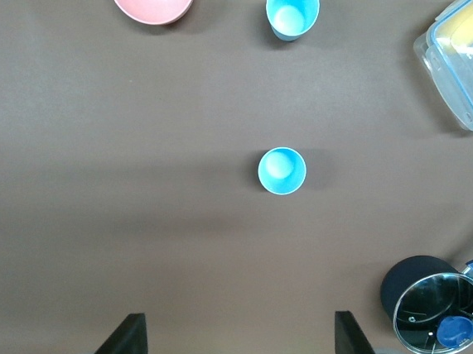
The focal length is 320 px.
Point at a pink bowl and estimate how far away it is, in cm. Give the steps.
Location: (143, 16)
Opposite edges: (123, 12), (185, 12)
Size in the image = 185 − 123 = 62 px
Real size ≈ 9.6 cm
Distance = focal length × real size ÷ size in the image = 320 × 9.6 ÷ 62 = 49.5 cm
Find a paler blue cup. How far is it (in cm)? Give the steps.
Location: (291, 16)
Opposite edges: (268, 20), (316, 20)
Size in the image = 316 − 268 = 48 px
Real size ≈ 7.5 cm
Distance = focal length × real size ÷ size in the image = 320 × 7.5 ÷ 48 = 50.0 cm
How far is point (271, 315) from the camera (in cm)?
66.8
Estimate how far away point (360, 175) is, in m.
0.594
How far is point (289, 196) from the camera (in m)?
0.605
